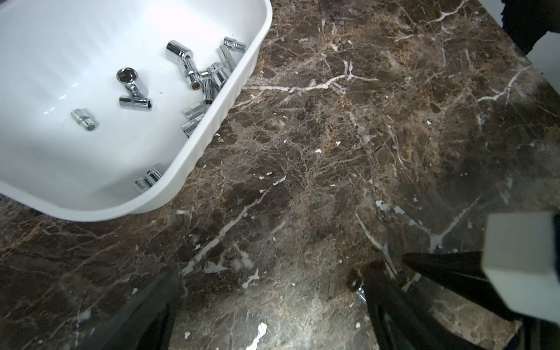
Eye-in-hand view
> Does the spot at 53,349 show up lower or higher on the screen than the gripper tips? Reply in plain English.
The spot at 53,349 is lower in the camera image.
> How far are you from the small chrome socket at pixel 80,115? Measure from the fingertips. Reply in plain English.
It measures 22.0 cm.
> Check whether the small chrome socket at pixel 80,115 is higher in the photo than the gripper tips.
Yes.
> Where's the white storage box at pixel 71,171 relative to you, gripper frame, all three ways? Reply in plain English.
Looks like 17.6 cm left, 1.0 cm up and 8.8 cm forward.
